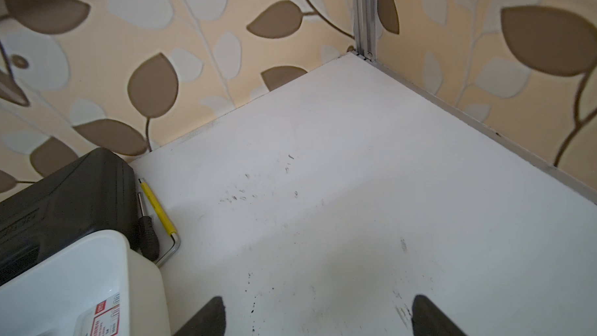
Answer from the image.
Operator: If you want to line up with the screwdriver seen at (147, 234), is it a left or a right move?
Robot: Left
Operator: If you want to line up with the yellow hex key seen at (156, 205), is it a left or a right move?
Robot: Left
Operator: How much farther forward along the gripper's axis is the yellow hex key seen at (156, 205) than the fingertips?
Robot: 221 mm
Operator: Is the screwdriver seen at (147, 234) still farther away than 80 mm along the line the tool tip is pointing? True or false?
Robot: True
